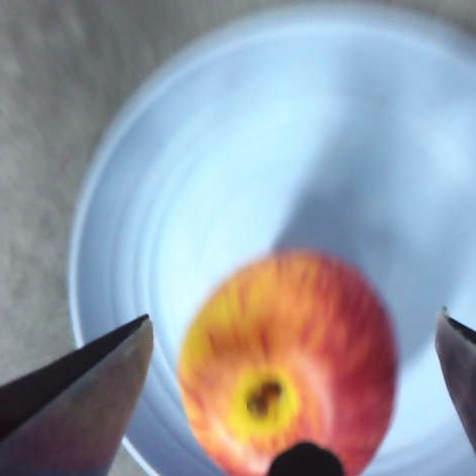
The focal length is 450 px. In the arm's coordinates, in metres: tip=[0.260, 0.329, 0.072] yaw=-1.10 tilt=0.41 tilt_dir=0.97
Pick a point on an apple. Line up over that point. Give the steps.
Apple: at (291, 362)
Going straight down, the gripper lands at: (298, 327)
Gap right in the image ≈ -0.001 m
Gap up in the image ≈ -0.008 m
Image right, in the arm's axes = (cos(yaw), sin(yaw)) = (cos(-1.10), sin(-1.10)) = (0.454, -0.891)
Image up, in the arm's axes = (-sin(yaw), cos(yaw)) = (0.891, 0.454)
Move = gap right × image right + gap up × image up = -0.001 × (0.454, -0.891) + (-0.008) × (0.891, 0.454) = (-0.008, -0.003) m
New position = tip + move = (0.260, 0.329) + (-0.008, -0.003) = (0.252, 0.326) m
Distance to move = √((-0.008)² + (-0.003)²) = 0.009 m
Lined up already (within 0.02 m)? 0.009 < 0.02, so yes
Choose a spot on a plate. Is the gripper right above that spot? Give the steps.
Plate: at (372, 152)
Going straight down, the gripper lands at: (298, 327)
Gap right in the image ≈ 0.018 m
Gap up in the image ≈ 0.060 m
Image right, in the arm's axes = (cos(yaw), sin(yaw)) = (cos(-1.10), sin(-1.10)) = (0.454, -0.891)
Image up, in the arm's axes = (-sin(yaw), cos(yaw)) = (0.891, 0.454)
Move = gap right × image right + gap up × image up = 0.018 × (0.454, -0.891) + 0.060 × (0.891, 0.454) = (0.062, 0.011) m
New position = tip + move = (0.260, 0.329) + (0.062, 0.011) = (0.322, 0.340) m
Distance to move = √(0.062² + 0.011²) = 0.063 m
Lined up (within 0.02 m)? 0.063 ≥ 0.02, so no
